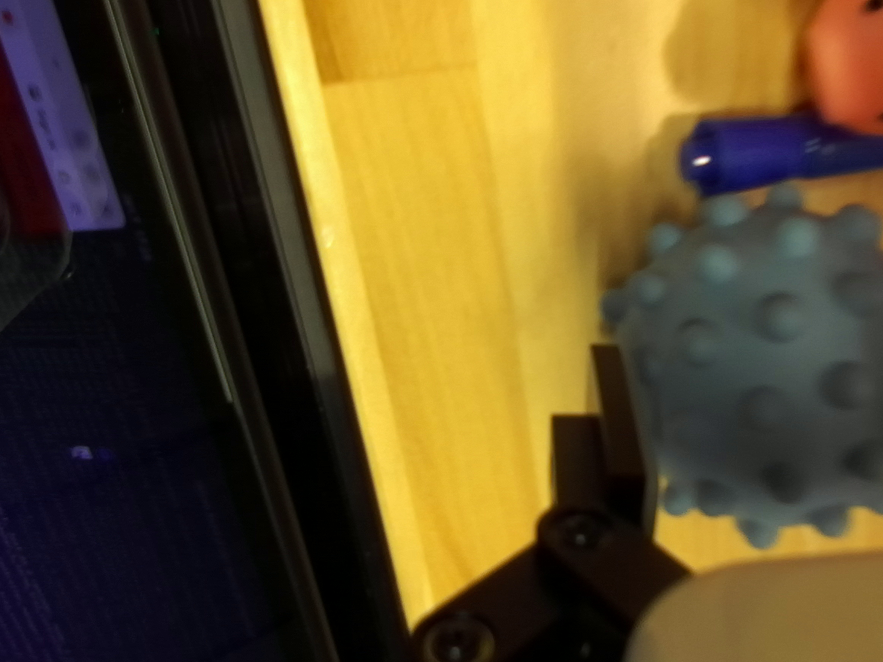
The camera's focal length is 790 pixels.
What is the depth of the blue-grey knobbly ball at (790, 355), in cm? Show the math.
Real span: about 6.8 cm
Edge pixels: (747, 206), (843, 532)
Apparent span = sqrt((843 - 747)^2 + (532 - 206)^2) = 340 px
Distance = focal length * real span / apparent span = 790 * 6.8 / 340 = 15.8 cm
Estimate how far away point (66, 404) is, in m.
0.183
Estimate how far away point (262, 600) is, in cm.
19.5
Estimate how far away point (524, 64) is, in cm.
17.8
